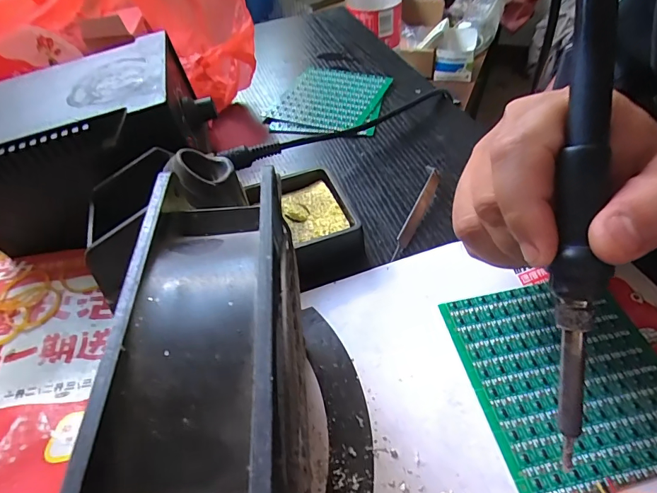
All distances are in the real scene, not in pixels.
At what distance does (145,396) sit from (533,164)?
142 millimetres

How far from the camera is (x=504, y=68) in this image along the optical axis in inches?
47.28

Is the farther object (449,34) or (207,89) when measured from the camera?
(449,34)

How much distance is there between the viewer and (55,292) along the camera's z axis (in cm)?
25.8

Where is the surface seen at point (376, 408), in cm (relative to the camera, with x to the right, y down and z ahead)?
(2.4, 7.9, 20.5)

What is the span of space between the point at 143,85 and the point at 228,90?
16.2 cm

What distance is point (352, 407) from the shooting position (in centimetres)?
20.6

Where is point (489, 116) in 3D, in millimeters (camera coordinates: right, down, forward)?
(469, -378, 1213)

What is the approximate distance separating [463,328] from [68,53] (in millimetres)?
395

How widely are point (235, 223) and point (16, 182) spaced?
0.183 metres

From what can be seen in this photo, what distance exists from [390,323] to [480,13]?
957mm

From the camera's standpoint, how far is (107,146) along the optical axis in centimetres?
24.7

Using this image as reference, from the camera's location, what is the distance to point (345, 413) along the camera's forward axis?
8.04 inches

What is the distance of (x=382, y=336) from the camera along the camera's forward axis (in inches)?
9.06

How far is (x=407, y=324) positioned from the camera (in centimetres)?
23.3

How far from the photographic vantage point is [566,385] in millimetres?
162

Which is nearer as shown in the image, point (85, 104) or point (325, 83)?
point (85, 104)

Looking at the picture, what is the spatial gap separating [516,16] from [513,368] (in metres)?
1.254

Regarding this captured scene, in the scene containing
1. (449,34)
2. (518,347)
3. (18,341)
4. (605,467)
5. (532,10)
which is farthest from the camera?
(532,10)

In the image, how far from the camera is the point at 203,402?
96mm

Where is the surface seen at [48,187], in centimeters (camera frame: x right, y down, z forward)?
(-16.9, -3.5, 25.5)

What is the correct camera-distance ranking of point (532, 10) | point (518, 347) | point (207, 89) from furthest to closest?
point (532, 10) → point (207, 89) → point (518, 347)

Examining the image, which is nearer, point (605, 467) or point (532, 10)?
point (605, 467)
